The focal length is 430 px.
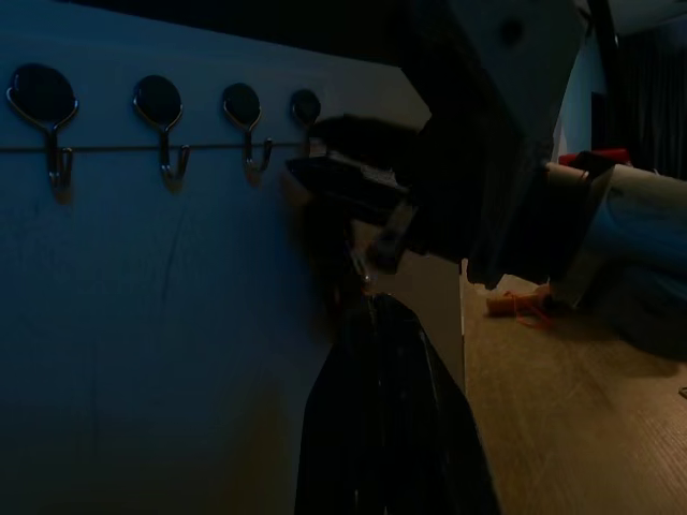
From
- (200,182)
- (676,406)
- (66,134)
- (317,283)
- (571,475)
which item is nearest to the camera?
(66,134)

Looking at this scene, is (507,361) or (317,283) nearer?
(317,283)

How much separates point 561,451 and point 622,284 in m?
0.267

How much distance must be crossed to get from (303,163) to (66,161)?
11.0 cm

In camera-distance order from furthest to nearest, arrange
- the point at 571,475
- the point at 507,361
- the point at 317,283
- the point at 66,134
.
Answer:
the point at 507,361
the point at 571,475
the point at 317,283
the point at 66,134

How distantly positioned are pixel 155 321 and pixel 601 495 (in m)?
0.333

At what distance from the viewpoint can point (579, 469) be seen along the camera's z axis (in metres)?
0.337

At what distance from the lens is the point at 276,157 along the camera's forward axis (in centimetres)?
22.8

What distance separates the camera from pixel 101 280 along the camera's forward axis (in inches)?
6.26

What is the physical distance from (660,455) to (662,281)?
0.958 ft

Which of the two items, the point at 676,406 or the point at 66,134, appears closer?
the point at 66,134

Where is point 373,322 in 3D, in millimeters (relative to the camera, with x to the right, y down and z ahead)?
(7, 14, 92)

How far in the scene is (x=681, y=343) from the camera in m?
0.153

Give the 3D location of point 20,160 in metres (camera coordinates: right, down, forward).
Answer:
(-0.104, -0.032, 0.138)

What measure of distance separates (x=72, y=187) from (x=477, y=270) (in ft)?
0.518

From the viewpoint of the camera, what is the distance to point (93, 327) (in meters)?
0.158

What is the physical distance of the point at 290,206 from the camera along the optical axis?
0.234 metres

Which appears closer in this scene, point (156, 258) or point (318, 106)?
point (156, 258)

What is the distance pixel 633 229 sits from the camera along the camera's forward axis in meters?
0.147

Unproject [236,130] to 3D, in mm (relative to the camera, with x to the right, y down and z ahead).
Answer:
(-52, -62, 209)

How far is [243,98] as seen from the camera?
21.2 cm

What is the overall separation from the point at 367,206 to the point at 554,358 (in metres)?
0.429

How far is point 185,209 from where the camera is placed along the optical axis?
18.6cm
